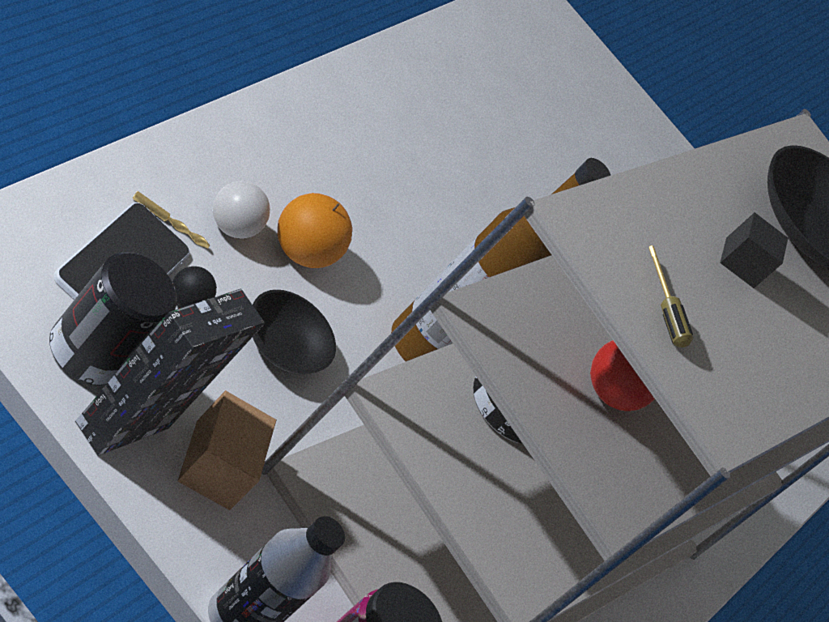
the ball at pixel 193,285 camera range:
2.0 m
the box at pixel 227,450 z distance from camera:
1.9 m
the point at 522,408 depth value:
1.8 m
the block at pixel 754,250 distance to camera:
1.8 m
